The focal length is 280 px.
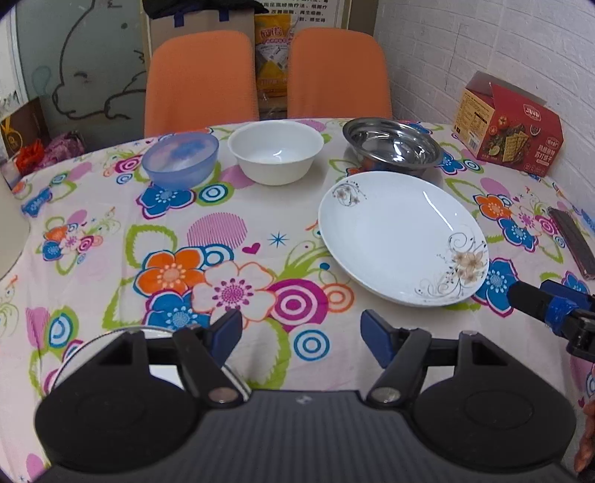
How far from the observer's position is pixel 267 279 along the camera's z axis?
9.50 inches

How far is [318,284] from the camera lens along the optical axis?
0.242 meters

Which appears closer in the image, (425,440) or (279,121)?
(425,440)

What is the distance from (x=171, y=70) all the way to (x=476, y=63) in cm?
91.2

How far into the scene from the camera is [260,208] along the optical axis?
0.985 ft

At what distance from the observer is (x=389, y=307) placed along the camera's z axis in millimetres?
229

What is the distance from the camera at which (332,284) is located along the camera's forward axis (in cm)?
24.3

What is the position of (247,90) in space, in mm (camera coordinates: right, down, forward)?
(-175, -465, 715)

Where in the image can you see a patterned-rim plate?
(82,350)

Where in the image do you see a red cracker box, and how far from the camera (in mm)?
(510, 126), 373 mm

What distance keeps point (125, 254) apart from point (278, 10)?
4.078 ft

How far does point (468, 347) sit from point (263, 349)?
0.156 meters

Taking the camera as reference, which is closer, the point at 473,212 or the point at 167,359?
the point at 167,359

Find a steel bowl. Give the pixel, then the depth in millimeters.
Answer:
(392, 143), 380 millimeters

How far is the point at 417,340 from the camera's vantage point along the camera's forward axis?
3.55 inches

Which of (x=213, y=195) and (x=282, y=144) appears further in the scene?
(x=282, y=144)

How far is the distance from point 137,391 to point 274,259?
205 mm

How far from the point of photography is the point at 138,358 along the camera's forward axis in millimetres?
70

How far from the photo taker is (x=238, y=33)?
63.2 cm

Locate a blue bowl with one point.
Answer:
(180, 159)

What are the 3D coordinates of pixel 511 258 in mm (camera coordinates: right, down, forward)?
(255, 15, 278)

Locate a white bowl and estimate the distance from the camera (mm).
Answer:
(275, 152), 361 mm
